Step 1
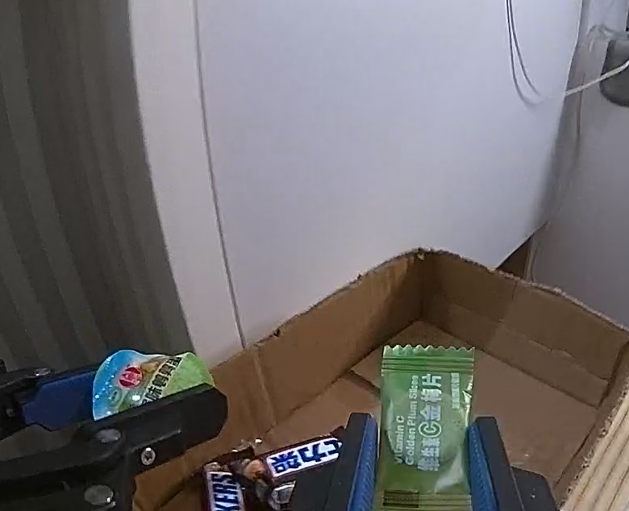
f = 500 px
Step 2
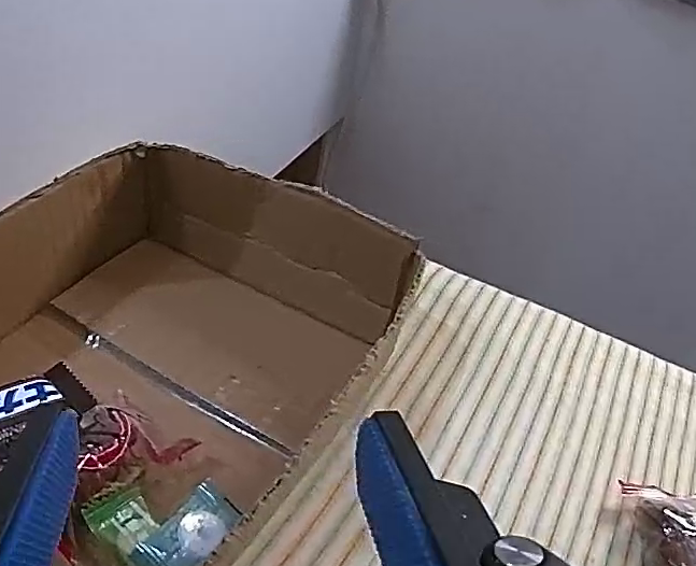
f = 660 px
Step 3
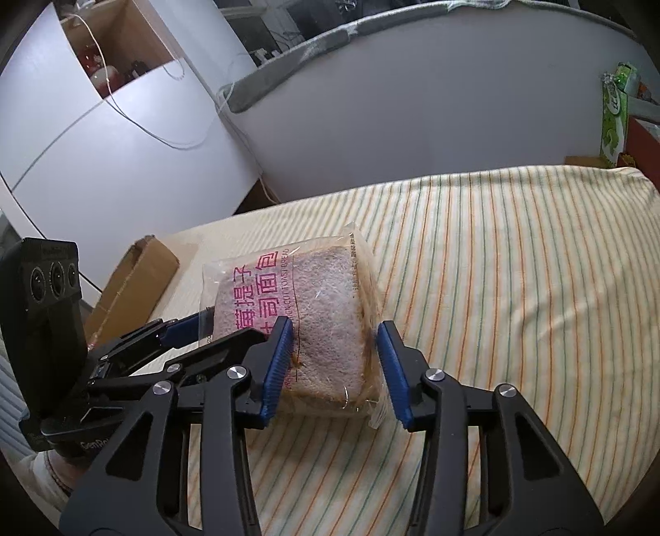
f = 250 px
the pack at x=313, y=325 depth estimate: 11 cm
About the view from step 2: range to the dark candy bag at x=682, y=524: 24 cm
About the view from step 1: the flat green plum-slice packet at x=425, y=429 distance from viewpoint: 10 cm
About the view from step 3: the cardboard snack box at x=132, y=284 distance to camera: 27 cm
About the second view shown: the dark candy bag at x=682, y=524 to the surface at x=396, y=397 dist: 14 cm
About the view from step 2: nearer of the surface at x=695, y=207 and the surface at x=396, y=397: The surface at x=396, y=397
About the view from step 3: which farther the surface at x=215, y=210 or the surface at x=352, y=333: The surface at x=215, y=210
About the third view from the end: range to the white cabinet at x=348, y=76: 32 cm
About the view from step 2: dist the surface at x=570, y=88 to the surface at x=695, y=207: 20 cm
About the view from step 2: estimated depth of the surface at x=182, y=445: 24 cm
